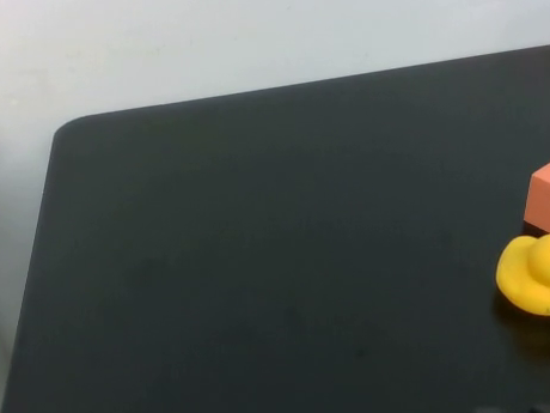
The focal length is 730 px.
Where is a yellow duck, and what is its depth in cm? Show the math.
Position in the image: (539, 273)
Endpoints: (539, 239), (542, 314)
Span in pixels = sqrt((542 - 539)**2 + (314 - 239)**2) = 75 px
Physical span ~ 4.4 cm
Depth = focal length * physical span / span in pixels = 730 * 4.4 / 75 = 42.8 cm
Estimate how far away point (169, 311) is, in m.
0.471
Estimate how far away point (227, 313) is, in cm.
46.4
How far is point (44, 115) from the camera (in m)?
0.698
